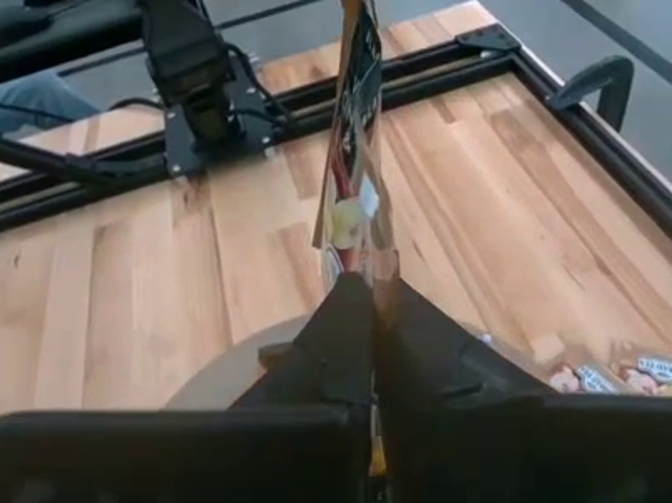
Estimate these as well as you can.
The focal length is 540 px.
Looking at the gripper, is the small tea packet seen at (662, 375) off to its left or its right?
right

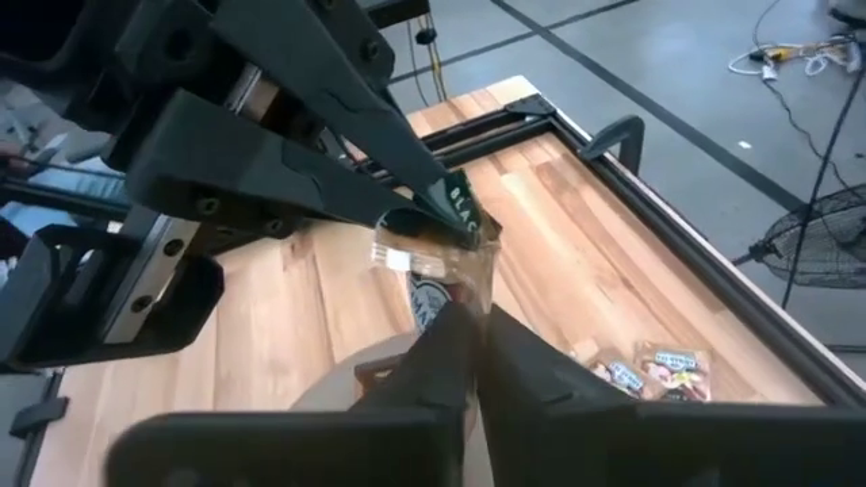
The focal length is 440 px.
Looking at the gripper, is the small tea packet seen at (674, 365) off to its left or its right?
right

